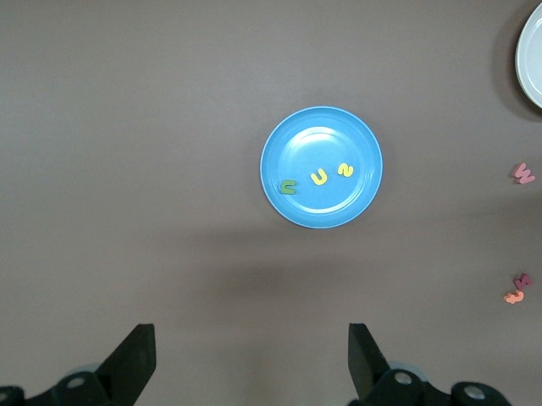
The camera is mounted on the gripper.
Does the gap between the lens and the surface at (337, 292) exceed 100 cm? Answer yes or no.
No.
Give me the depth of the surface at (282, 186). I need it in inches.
21.5 in.
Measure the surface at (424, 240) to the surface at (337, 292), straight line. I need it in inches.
7.0 in.
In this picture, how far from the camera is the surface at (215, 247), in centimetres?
57.5 cm.
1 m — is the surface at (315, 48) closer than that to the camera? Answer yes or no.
Yes.
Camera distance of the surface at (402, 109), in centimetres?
53.5 cm.
